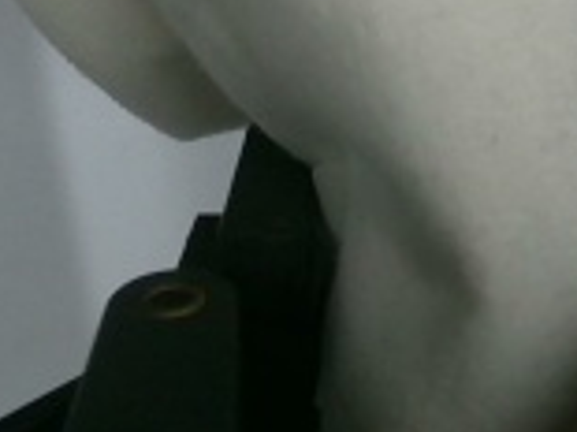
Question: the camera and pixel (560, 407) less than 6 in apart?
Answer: Yep.

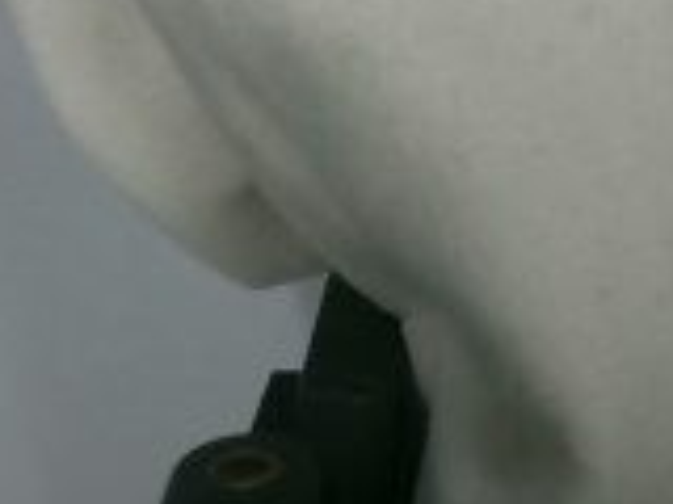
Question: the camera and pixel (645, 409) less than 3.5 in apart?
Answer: Yep.

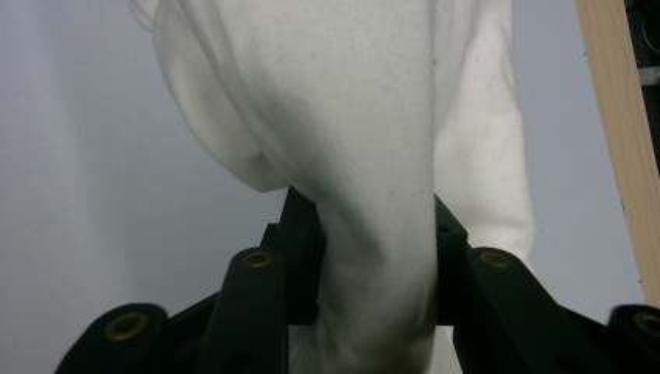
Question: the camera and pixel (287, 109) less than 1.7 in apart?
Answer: Nope.

